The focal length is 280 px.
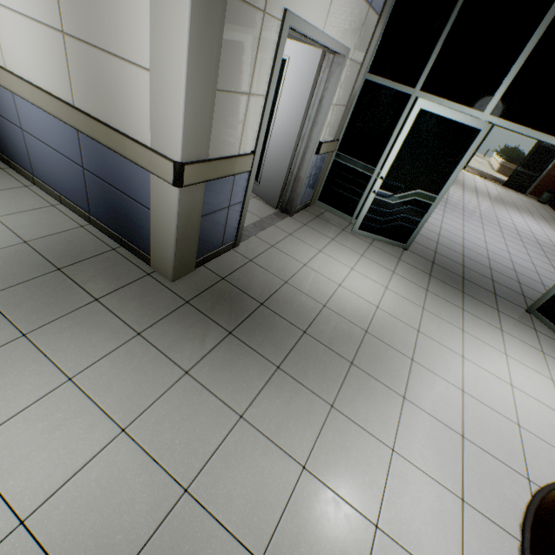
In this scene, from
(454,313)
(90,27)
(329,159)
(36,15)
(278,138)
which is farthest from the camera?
(329,159)

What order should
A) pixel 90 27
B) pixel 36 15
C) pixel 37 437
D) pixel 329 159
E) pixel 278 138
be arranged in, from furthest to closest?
1. pixel 329 159
2. pixel 278 138
3. pixel 36 15
4. pixel 90 27
5. pixel 37 437

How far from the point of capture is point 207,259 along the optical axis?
3.00 meters

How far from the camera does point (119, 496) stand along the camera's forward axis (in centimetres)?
142

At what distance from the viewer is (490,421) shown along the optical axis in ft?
8.02

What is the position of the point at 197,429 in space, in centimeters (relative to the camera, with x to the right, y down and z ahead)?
(-50, 96, 175)

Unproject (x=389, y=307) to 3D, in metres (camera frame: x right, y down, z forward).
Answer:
(1.34, 0.36, 3.32)

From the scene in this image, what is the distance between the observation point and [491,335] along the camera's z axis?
348 centimetres

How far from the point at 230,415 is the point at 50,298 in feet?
5.49

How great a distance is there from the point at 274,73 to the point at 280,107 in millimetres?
1712

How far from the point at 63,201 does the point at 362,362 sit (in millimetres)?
3582

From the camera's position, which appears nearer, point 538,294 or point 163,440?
point 163,440

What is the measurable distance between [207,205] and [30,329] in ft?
5.28

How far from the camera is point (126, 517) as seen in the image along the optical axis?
137 centimetres

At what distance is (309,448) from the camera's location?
6.09ft

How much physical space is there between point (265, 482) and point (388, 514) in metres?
0.78

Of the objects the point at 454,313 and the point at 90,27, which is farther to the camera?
the point at 454,313

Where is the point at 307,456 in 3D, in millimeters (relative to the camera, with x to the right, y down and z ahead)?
(191, 1162, 1809)

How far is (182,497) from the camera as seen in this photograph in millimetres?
1485

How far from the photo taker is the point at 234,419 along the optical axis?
186 cm

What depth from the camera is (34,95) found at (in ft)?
8.03

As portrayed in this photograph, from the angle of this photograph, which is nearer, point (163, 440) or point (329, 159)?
point (163, 440)

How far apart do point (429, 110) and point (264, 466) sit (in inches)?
167
